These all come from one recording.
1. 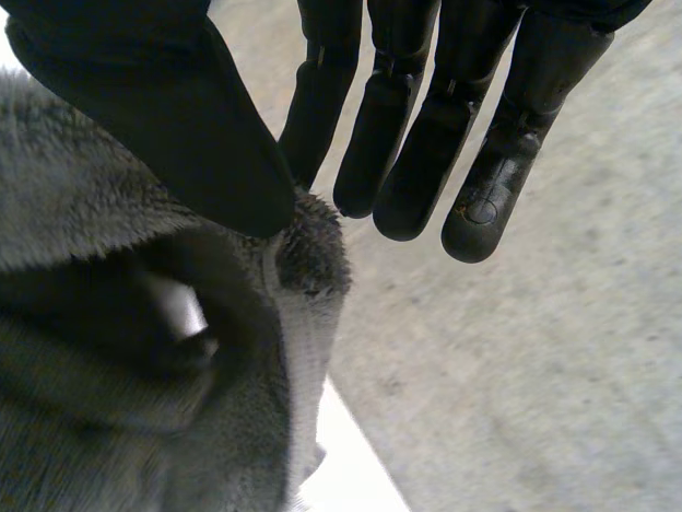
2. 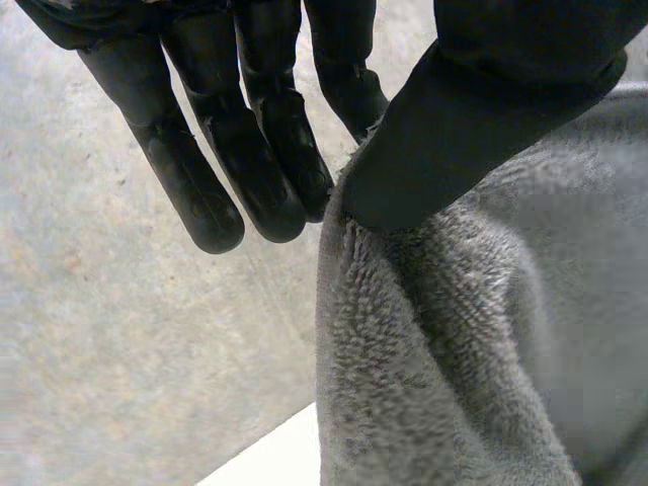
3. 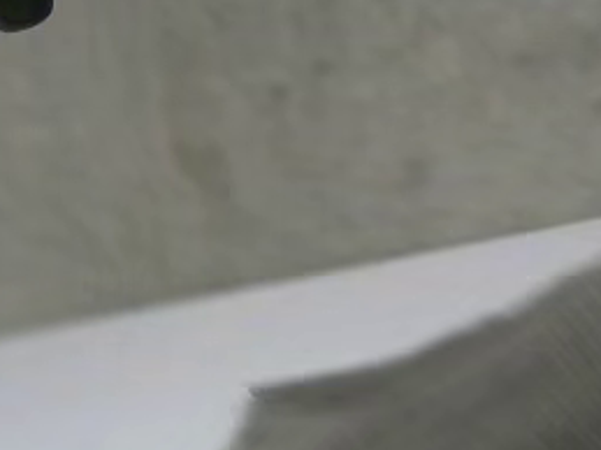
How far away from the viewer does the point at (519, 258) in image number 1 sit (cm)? 57.2 centimetres.
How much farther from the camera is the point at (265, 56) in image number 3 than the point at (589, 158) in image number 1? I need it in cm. 14.5 centimetres.
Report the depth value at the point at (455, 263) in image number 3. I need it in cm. 76.3 centimetres.
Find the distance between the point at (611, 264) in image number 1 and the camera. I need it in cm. 53.6 centimetres.
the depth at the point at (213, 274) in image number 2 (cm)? 66.9 centimetres.
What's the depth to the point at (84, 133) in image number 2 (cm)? 59.9 centimetres.
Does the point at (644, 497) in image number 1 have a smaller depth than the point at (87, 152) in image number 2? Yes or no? Yes.
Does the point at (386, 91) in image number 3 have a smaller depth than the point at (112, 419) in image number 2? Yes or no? No.
